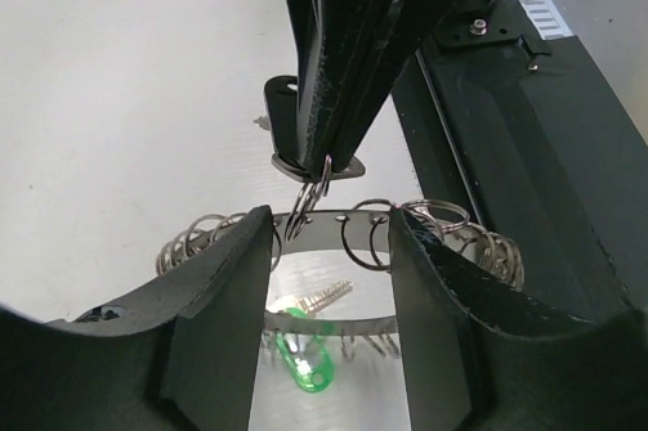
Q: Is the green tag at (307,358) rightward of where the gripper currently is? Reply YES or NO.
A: NO
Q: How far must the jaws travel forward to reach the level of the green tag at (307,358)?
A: 11 millimetres
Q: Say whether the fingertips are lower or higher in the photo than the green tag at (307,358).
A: higher
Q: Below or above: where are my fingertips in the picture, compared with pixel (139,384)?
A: above
